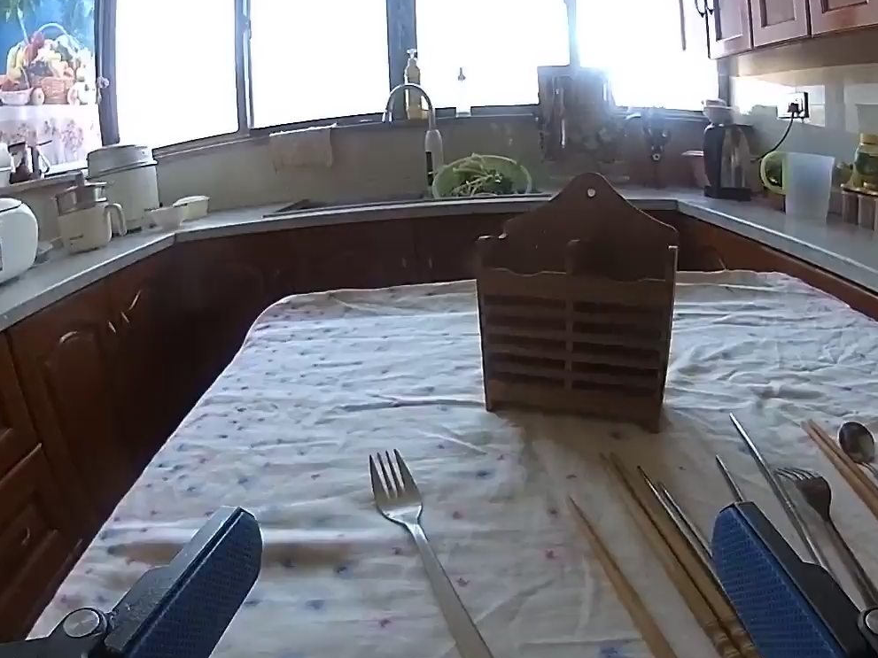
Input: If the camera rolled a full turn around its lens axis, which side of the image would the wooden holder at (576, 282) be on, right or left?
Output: right
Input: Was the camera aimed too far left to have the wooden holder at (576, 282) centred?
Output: yes
